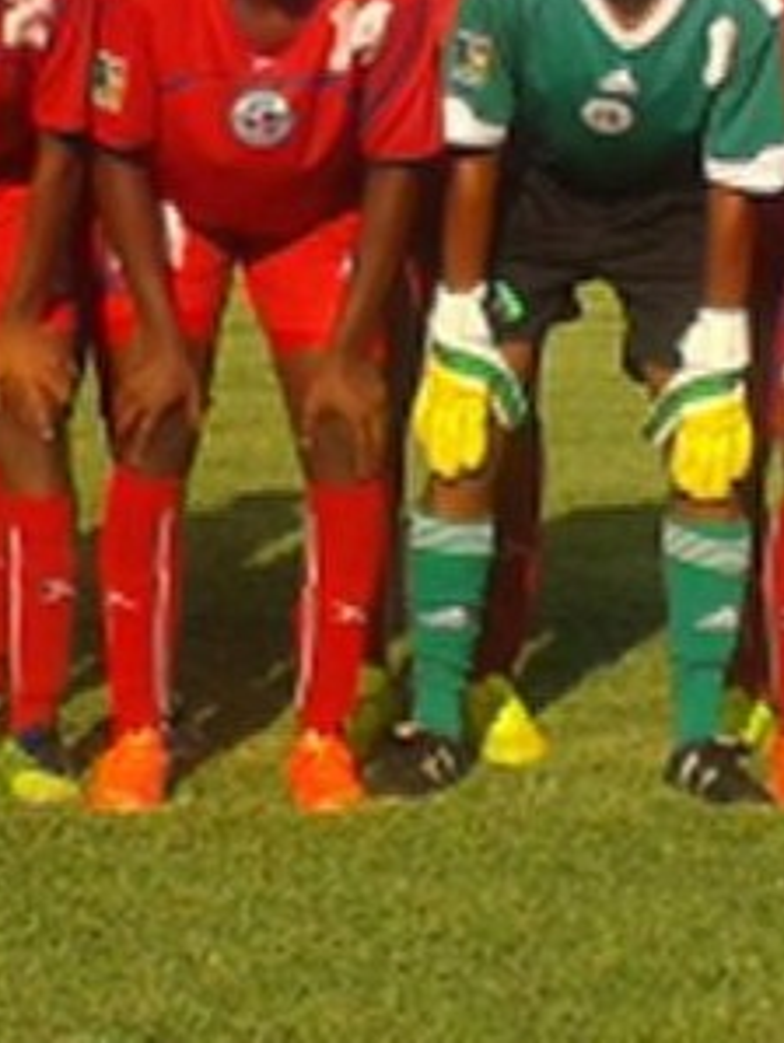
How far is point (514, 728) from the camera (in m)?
5.811
